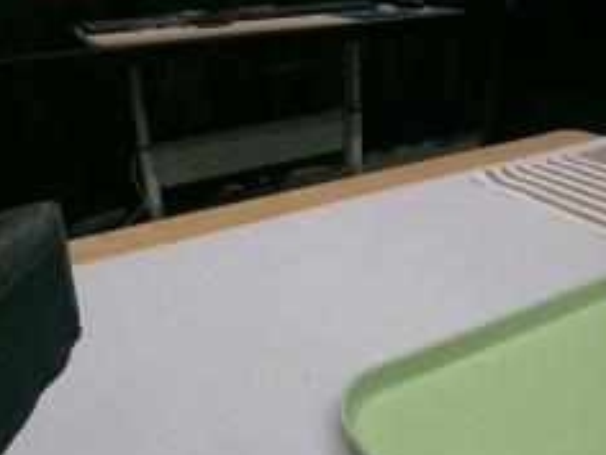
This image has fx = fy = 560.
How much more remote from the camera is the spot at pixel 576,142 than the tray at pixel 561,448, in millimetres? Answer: 447
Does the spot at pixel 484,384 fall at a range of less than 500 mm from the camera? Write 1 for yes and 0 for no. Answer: 1
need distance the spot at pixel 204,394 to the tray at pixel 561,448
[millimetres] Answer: 180
